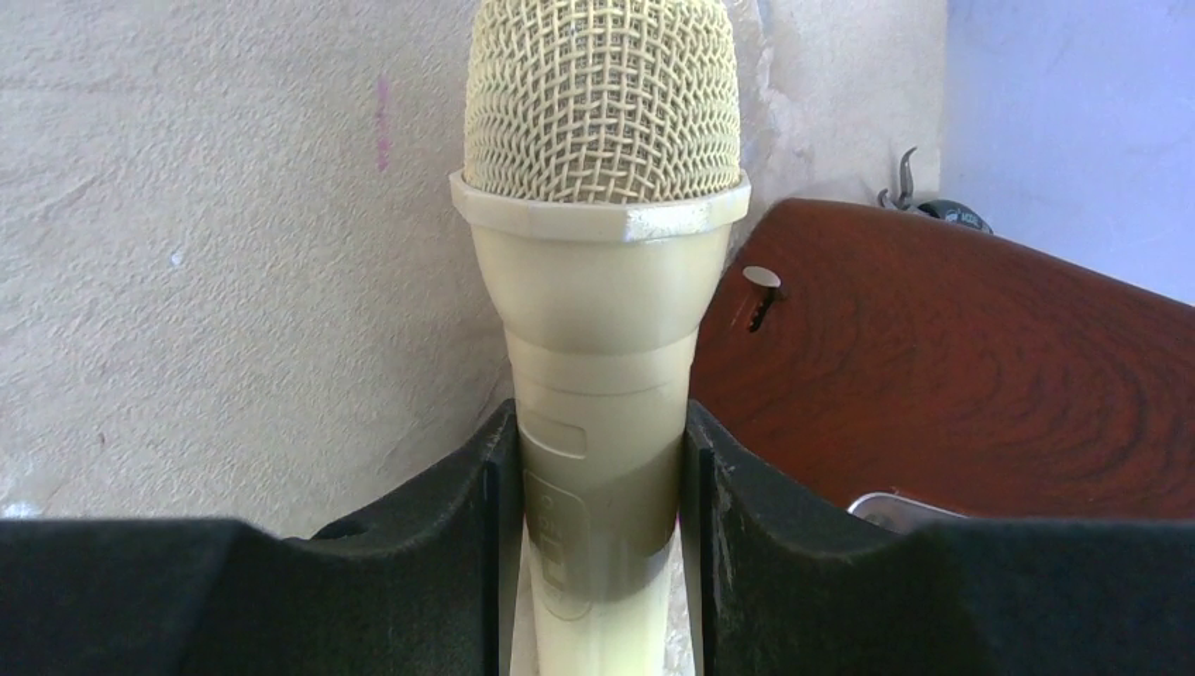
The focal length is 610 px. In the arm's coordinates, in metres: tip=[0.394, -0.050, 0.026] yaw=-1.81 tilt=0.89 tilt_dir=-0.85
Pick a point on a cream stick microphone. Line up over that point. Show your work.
Cream stick microphone: at (603, 189)
Going straight down, the gripper lands at: (564, 393)
Gap right in the picture: about -0.039 m (as if seen from straight overhead; perspective puts the point's pixel right of the landing spot)
Gap up in the picture: about 0.049 m
Picture right, in the arm's axes = (cos(yaw), sin(yaw)) = (cos(-1.81), sin(-1.81)) = (-0.237, -0.972)
Picture up, in the arm's axes = (-sin(yaw), cos(yaw)) = (0.972, -0.237)
Move = gap right * picture right + gap up * picture up = -0.039 * (-0.237, -0.972) + 0.049 * (0.972, -0.237) = (0.057, 0.026) m
Goal = tip + move = (0.394, -0.050) + (0.057, 0.026) = (0.451, -0.024) m
Length of the move = sqrt(0.057^2 + 0.026^2) = 0.063 m
Lined up before moving (within 0.02 m)? 0.063 >= 0.02, so no
